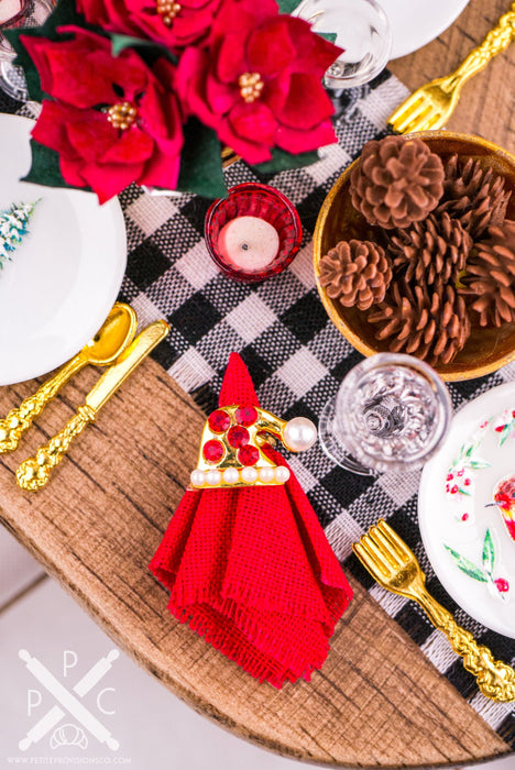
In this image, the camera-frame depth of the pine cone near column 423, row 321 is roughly 65 millimeters.
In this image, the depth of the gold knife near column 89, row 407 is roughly 77 millimeters.
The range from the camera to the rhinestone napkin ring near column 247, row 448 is 73 millimeters.
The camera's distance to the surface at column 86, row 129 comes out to 56 millimeters.
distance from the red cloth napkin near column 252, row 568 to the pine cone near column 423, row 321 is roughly 26 millimeters
